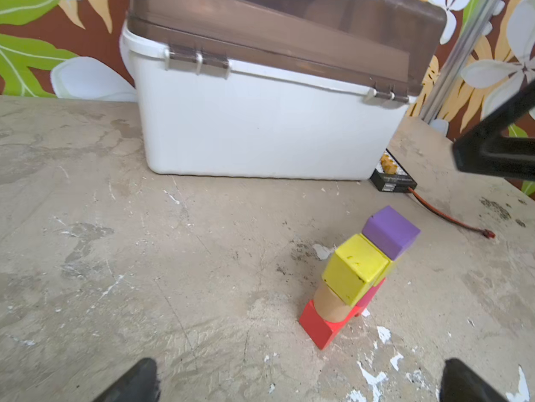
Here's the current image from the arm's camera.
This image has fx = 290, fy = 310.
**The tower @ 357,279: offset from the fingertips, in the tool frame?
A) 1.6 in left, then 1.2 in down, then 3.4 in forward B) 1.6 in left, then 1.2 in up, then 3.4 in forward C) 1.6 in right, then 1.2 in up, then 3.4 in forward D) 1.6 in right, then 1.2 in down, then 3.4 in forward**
D

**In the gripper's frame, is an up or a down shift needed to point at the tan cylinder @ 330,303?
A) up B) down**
B

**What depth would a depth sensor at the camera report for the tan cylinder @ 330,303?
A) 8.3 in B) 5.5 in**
A

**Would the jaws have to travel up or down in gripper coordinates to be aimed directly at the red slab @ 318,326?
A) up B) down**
B

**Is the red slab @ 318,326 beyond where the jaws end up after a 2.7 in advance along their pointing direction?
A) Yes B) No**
A

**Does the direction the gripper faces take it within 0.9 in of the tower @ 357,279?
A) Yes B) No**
B

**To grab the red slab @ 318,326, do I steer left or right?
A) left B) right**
B

